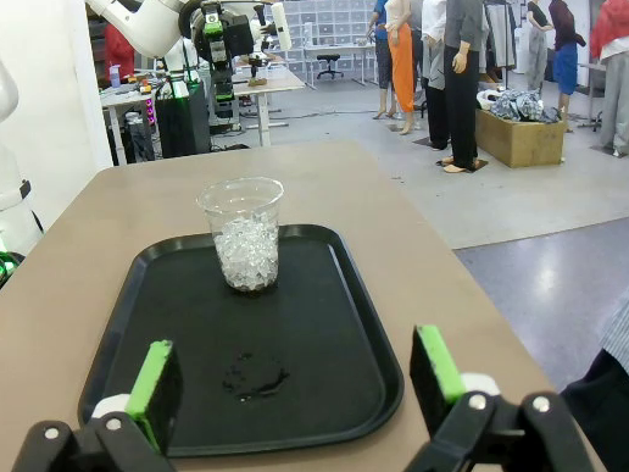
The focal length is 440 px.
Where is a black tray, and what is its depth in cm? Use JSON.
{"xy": [291, 367], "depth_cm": 35.0}
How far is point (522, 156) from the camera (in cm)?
312.6
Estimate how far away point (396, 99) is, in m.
4.549
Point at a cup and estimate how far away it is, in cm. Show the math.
Position in the image: (251, 229)
Endpoints: (240, 178), (240, 290)
Span in pixels = 290 - 178 = 112 px
Actual span ≈ 11.8 cm
Distance from the camera = focal length × actual span / span in pixels = 440 × 11.8 / 112 = 46.4 cm
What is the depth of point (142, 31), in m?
0.750
